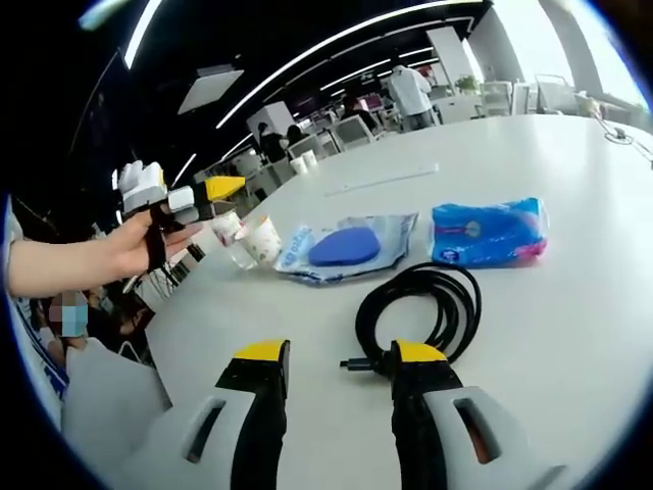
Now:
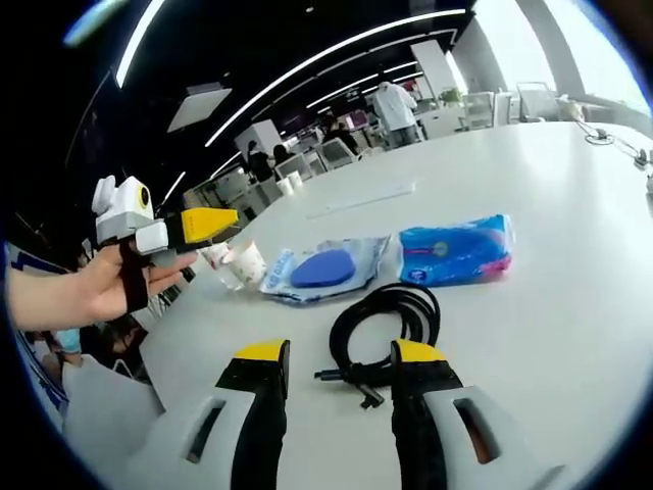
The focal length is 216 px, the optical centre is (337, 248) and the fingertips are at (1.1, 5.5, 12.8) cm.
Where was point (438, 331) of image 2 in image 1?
[480, 315]
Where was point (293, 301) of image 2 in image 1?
[312, 280]
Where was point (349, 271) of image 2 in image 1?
[374, 249]
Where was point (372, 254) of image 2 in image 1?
[400, 232]
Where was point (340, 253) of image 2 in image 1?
[363, 231]
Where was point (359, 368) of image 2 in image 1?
[390, 357]
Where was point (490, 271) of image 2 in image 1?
[525, 254]
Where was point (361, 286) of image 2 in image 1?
[389, 265]
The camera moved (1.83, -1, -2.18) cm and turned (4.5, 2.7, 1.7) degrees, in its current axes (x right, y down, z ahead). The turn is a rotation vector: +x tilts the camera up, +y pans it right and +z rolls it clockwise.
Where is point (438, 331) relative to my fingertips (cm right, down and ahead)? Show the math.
In image 1: (480, 315)
Lens distortion: too large to triangulate
Depth ≈ 16.0 cm
Right of the camera ≈ 8.6 cm
Down from the camera ≈ 7.1 cm
From the fingertips = (right, down, depth) - fingertips = (8.6, 7.1, 16.0) - (1.1, 5.5, 12.8) = (7.5, 1.6, 3.2) cm
Would closing now pinch that exact spot? no
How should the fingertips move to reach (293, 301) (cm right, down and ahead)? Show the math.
In image 1: (312, 280)
Lens distortion: small
Corrected for the turn = (312, 280) rotated by (-4.5, -2.7, -1.7) degrees = (302, 299)
Parallax in x = 302 - 293 = 9 px, too small to triangulate
Depth ≈ 29.5 cm
Right of the camera ≈ -6.2 cm
Down from the camera ≈ 7.6 cm
From the fingertips = (right, down, depth) - fingertips = (-6.2, 7.6, 29.5) - (1.1, 5.5, 12.8) = (-7.3, 2.1, 16.7) cm
Would closing now pinch that exact spot? no
